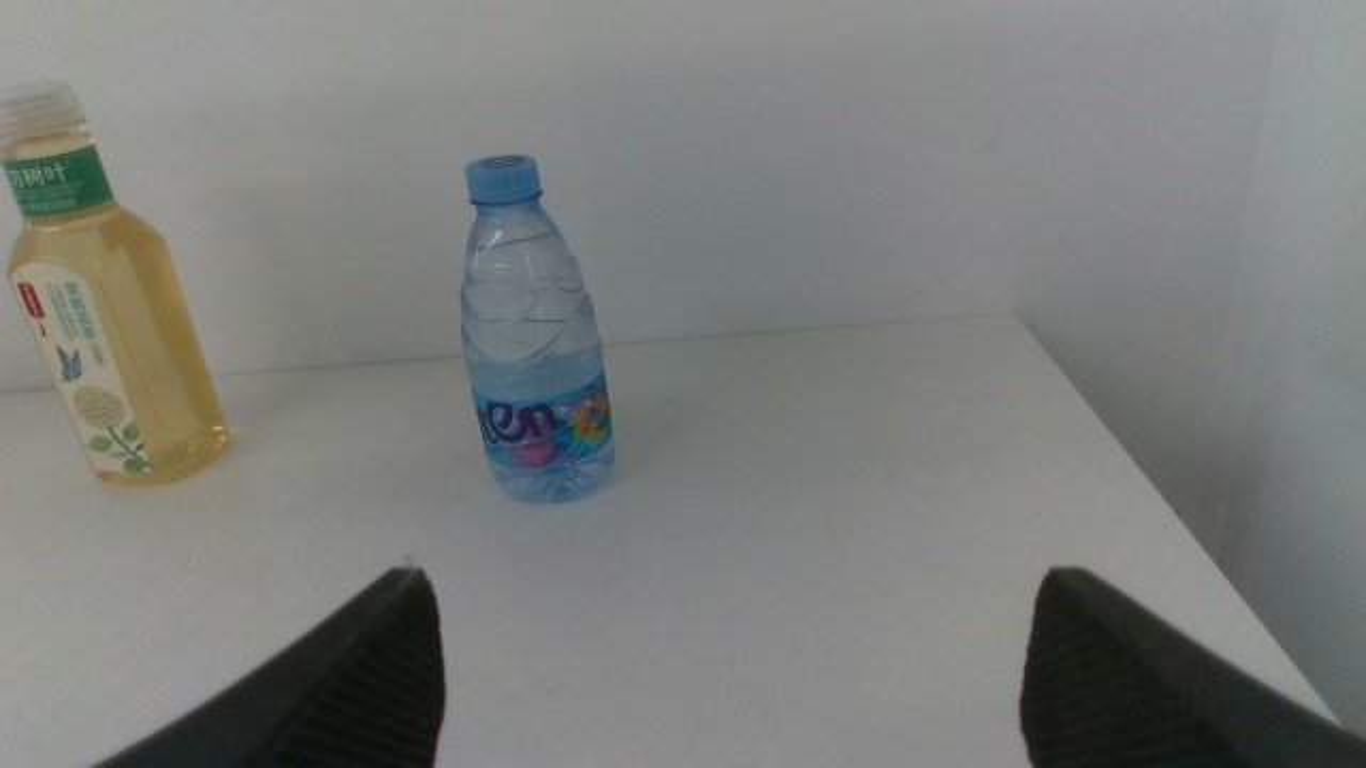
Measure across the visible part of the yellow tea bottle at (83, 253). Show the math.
Real size ≈ 20.6 cm
Edge pixels: (16, 97), (180, 479)
Size in pixels = √((180 − 16)² + (479 − 97)²) = 416 px
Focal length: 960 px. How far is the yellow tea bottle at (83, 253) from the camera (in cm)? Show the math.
Distance = focal length × real size ÷ size in pixels = 960 × 20.6 ÷ 416 = 47.5 cm
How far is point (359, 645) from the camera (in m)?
0.094
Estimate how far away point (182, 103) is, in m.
0.579
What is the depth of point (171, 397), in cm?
51.9
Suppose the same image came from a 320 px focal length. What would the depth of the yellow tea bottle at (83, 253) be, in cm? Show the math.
Distance = focal length × real size ÷ size in pixels = 320 × 20.6 ÷ 416 = 15.8 cm
